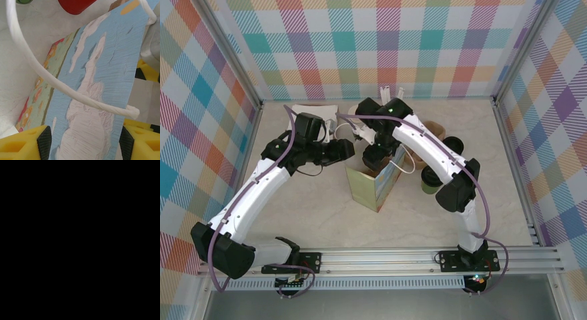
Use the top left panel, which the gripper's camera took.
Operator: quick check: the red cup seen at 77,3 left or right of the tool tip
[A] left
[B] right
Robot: [A]
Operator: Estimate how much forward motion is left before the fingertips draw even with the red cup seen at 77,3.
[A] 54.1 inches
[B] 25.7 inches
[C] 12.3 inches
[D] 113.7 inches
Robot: [C]
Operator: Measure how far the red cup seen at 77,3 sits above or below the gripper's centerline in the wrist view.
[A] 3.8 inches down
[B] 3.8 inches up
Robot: [B]
